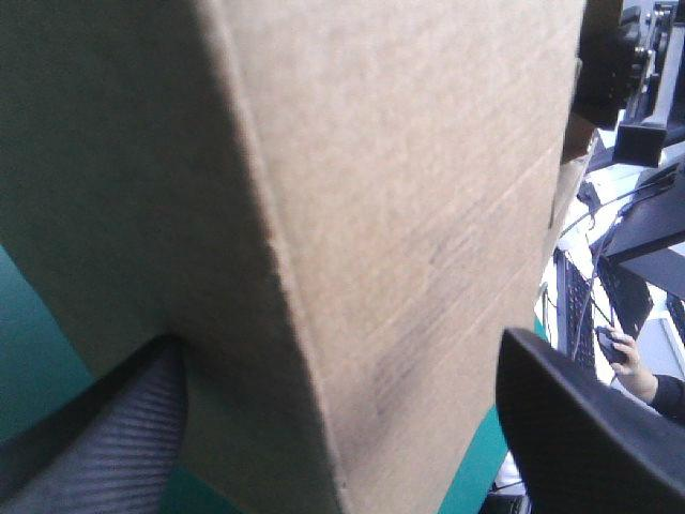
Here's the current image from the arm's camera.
Compute the depth of the spot at (99,80) in camera coordinates. I need it in centimeters.
8.2 cm.

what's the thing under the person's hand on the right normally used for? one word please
pointing

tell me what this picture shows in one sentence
a plain brown cardboard box fills most of the view between two dark gripper fingers over a teal surface, with a robot arm, keyboards and a person's hand on a mouse off to the right.

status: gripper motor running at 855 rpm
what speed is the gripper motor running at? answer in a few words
855 rpm

What's the z-distance of the box at pixel (407,214) from the camera in centimeters?
Estimated at 11.2 cm.

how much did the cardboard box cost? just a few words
can't tell from the photo

Verify: the spot at (112,145) has smaller depth from the camera than the spot at (113,359). Reply YES or NO.
YES

Let me know the depth of the spot at (209,167). I need it in centimeters.
Close to 7.7 cm.

